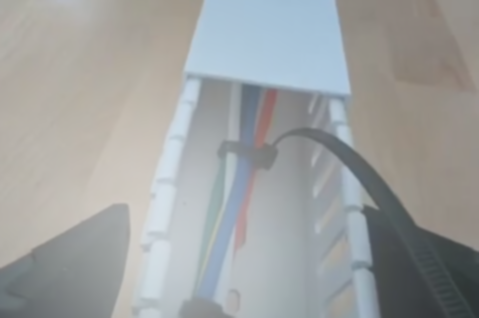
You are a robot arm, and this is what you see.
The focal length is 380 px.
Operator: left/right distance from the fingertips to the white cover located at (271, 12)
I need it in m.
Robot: right 0.013 metres
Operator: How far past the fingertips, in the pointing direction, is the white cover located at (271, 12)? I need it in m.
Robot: 0.054 metres
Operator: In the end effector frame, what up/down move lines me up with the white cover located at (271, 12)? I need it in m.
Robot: up 0.057 metres
